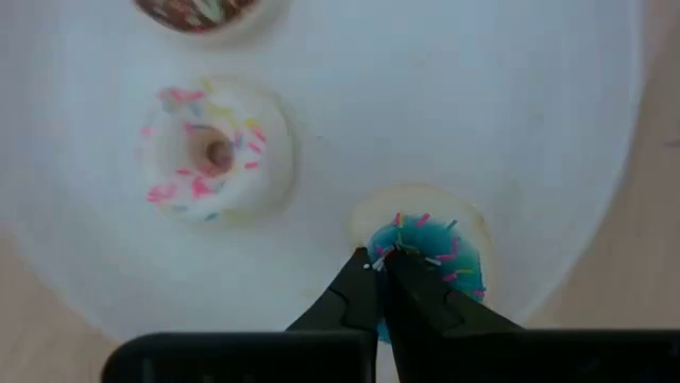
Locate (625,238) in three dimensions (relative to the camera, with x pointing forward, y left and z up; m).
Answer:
(0.130, -0.108, -0.017)

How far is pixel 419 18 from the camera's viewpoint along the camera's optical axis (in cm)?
10.6

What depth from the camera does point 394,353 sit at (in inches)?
3.48

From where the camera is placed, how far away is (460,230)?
4.48 inches

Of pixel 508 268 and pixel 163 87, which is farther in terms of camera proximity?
pixel 508 268

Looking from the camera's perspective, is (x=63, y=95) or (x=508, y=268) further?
(x=508, y=268)

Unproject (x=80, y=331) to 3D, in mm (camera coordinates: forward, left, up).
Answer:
(146, 113, -58)

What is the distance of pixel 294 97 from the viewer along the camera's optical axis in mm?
112

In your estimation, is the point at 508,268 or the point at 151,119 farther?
the point at 508,268

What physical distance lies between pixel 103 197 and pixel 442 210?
0.386 feet

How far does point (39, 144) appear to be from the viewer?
0.375 ft

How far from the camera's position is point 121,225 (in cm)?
12.3

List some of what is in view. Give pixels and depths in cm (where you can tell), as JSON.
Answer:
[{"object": "white mini donut", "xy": [214, 154], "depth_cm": 11.7}, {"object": "brown mini donut", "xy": [197, 12]}, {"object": "blue mini donut", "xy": [430, 250], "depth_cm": 10.8}]

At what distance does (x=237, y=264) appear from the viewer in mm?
125

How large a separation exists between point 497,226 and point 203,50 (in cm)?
11.7

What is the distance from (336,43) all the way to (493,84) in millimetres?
53

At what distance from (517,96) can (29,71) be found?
15.8cm

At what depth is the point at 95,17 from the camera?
0.344 feet
